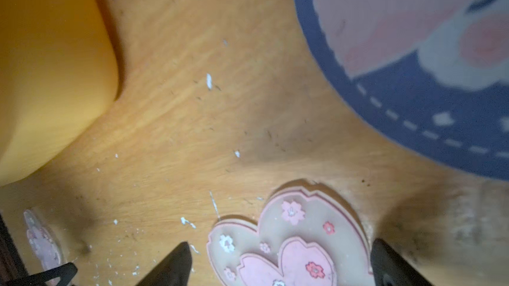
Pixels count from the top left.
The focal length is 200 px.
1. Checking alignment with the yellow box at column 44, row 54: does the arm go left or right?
Left
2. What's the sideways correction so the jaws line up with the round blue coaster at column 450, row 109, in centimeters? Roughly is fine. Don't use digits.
Seven centimetres to the right
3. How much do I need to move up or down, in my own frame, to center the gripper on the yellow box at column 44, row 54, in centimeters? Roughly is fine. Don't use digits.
Eight centimetres up
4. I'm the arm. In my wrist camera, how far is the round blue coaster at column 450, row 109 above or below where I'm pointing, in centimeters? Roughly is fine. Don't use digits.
Six centimetres up
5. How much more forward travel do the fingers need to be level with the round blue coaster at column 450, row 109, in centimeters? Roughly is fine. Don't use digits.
One centimetre
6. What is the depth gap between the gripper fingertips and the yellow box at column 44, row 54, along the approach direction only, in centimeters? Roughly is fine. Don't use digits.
Six centimetres
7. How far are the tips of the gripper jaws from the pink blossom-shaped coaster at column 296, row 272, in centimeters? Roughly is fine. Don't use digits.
Four centimetres
